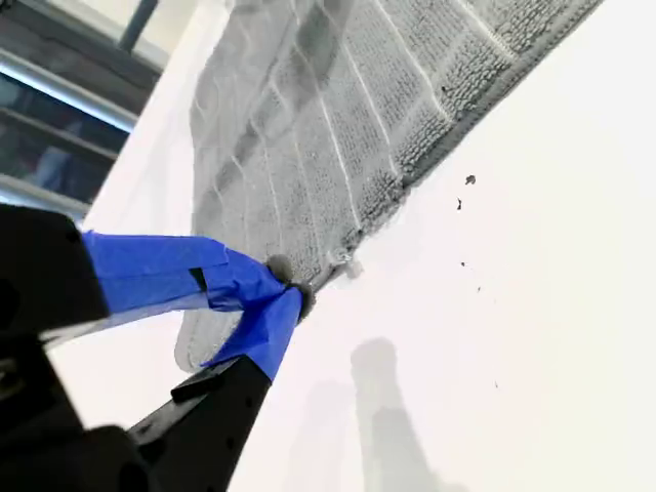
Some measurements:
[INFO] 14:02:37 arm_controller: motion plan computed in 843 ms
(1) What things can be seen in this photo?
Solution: A grey towel on a white surface, a gripper with blue-covered fingers, and some small dark specks.
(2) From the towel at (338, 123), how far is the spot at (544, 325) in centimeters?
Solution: approximately 13.8 cm
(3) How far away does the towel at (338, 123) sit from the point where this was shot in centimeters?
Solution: approximately 21.8 cm
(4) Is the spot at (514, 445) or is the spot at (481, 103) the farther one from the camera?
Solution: the spot at (481, 103)
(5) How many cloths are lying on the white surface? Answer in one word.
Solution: One
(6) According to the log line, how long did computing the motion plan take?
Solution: 843 ms
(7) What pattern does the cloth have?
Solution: It has thin, lighter stripes running across it.
